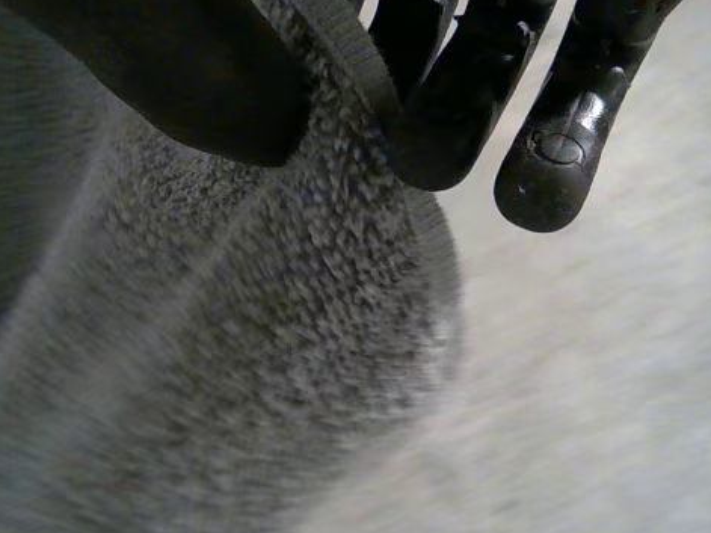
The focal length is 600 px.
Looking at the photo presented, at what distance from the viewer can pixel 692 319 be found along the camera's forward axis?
0.681 metres

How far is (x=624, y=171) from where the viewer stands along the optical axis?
2.439 ft

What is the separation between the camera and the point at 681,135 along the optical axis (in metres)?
0.777

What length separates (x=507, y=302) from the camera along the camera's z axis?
658 mm

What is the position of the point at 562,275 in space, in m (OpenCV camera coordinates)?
(0.235, 0.010, 0.679)

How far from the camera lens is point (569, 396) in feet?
2.065

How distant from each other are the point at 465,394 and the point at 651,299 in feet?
0.831

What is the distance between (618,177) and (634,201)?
3.6cm

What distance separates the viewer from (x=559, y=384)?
633 millimetres

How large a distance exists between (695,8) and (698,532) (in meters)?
0.730

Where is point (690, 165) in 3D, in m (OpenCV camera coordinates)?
(0.434, -0.131, 0.761)

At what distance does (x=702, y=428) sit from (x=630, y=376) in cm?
8.8

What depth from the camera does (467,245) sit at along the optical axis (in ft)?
2.227

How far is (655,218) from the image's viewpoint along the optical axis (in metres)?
0.724
